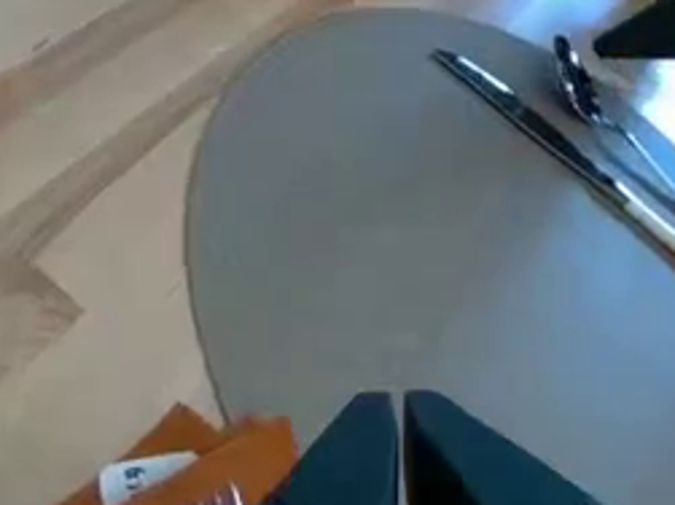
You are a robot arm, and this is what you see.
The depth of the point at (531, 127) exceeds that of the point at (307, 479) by 395 mm.
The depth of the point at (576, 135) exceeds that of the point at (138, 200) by 171 mm.
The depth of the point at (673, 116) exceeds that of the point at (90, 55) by 215 mm.
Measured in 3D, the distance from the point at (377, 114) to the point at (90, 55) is 137 mm.
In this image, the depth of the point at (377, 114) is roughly 417 mm.
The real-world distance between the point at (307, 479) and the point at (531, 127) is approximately 418 mm.
